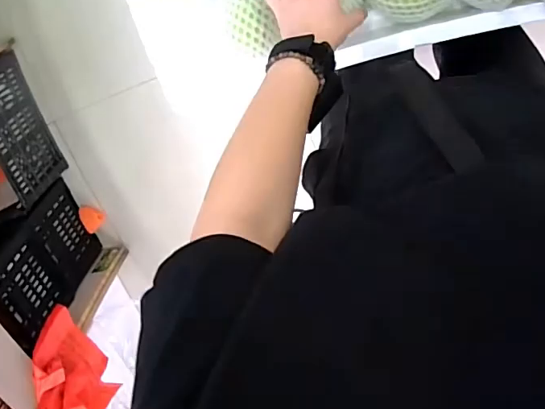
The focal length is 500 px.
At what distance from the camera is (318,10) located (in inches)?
17.81

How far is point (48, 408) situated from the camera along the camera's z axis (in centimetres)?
111.4

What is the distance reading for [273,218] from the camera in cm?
32.8

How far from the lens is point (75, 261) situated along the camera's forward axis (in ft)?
5.176

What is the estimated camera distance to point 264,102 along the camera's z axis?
1.290 feet

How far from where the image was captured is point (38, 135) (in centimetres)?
144.5

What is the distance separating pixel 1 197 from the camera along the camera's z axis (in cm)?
153.8
